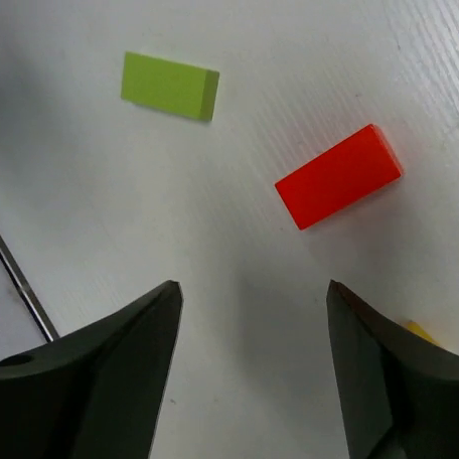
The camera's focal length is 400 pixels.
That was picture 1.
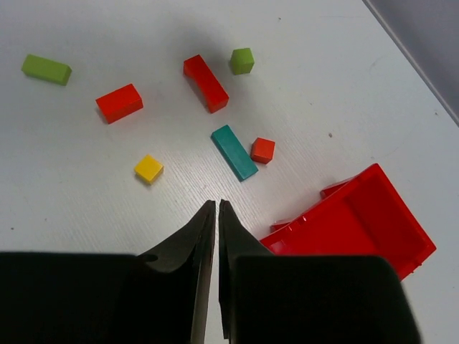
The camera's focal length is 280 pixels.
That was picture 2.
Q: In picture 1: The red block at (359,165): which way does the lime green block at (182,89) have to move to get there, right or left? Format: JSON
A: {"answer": "right"}
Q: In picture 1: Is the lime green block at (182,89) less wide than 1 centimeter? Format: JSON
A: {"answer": false}
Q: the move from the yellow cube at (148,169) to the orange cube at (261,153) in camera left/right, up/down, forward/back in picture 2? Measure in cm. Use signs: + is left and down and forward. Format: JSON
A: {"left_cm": -13.7, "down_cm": -2.0, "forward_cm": 3.0}
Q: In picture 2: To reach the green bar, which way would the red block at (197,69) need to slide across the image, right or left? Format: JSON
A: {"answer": "left"}
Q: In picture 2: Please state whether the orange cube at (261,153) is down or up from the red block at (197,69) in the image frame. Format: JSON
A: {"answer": "down"}
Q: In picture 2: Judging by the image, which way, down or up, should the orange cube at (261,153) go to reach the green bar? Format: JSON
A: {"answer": "up"}
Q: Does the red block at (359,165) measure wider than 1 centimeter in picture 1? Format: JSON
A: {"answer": true}
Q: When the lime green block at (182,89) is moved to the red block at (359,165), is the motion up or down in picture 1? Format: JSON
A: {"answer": "down"}
